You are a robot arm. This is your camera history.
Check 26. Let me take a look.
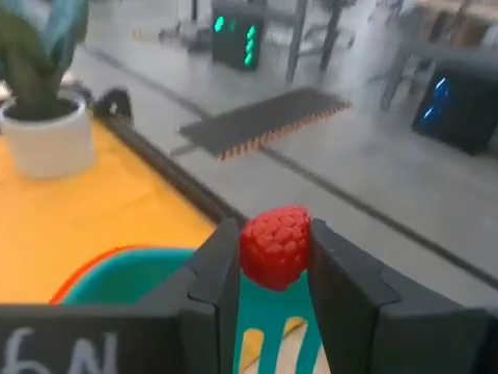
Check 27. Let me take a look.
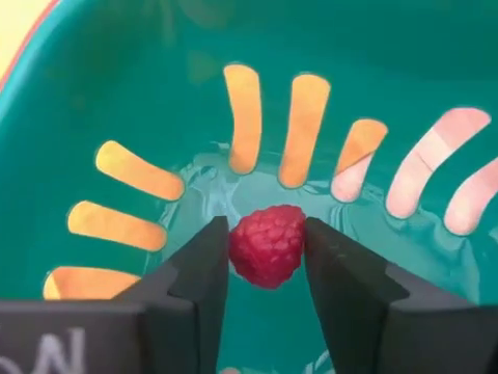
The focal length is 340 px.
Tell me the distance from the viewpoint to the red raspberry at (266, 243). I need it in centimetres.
Somewhere near 10.2 centimeters.
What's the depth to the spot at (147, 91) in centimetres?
Around 13.2 centimeters.
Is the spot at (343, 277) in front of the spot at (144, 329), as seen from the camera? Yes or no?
no
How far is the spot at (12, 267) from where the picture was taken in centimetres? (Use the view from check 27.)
10.6 centimeters from the camera.
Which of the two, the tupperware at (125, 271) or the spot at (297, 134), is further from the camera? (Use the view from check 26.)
It's the spot at (297, 134).
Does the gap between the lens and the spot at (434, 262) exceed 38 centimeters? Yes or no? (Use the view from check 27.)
no
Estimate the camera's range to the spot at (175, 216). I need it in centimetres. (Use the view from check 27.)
About 17.4 centimeters.
